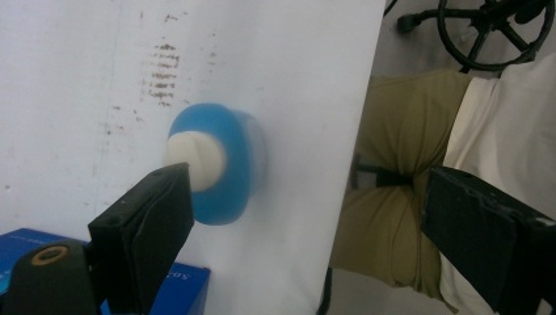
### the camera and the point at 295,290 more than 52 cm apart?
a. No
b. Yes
a. No

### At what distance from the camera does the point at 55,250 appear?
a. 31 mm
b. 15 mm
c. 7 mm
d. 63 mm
d. 63 mm

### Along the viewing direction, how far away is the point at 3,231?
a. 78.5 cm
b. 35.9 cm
b. 35.9 cm

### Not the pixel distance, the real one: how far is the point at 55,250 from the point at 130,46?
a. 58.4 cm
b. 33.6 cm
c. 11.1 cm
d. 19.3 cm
b. 33.6 cm

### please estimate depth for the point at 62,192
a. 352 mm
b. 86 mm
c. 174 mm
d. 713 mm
a. 352 mm

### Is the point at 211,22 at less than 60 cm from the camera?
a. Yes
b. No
a. Yes

